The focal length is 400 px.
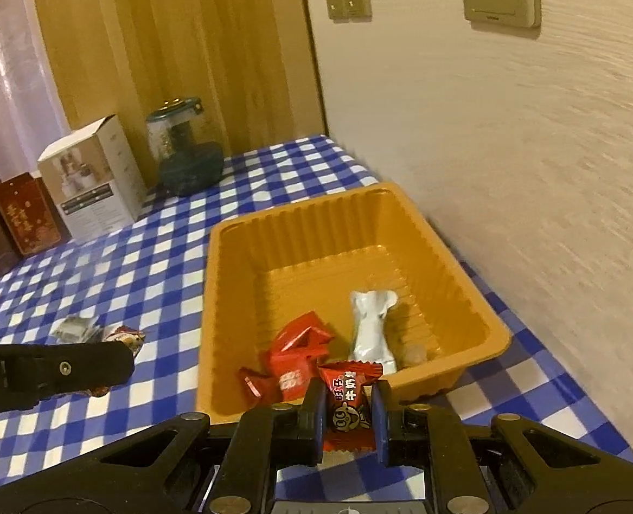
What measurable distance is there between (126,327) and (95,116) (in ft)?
1.621

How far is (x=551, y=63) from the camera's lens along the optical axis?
8.53 inches

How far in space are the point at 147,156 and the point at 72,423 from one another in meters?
0.580

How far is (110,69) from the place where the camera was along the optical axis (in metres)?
0.659

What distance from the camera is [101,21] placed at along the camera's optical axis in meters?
0.604

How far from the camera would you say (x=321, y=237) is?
0.471 meters

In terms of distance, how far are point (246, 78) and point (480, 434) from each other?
80.3 cm

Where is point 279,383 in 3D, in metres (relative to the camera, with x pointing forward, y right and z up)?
(0.308, -0.030, -0.098)

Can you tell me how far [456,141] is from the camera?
1.235 feet

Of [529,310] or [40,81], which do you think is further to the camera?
[40,81]

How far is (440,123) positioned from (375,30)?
179 millimetres

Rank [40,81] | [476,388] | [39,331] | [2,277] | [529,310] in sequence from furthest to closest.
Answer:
[40,81], [2,277], [39,331], [529,310], [476,388]

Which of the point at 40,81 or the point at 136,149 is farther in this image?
the point at 40,81

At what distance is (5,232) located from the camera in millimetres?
655

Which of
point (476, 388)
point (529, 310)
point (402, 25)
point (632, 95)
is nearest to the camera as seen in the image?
point (632, 95)

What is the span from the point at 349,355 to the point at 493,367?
0.406 ft

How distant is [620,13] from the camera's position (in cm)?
14.6

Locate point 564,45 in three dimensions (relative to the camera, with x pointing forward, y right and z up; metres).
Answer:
(0.199, 0.154, 0.141)

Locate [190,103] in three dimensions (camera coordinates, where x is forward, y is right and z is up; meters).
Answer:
(0.655, -0.224, 0.272)

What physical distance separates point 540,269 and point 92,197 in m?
0.689

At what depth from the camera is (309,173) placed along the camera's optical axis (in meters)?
0.693

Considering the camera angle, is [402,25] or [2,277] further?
[2,277]

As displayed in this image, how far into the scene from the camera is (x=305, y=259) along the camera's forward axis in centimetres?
47.8
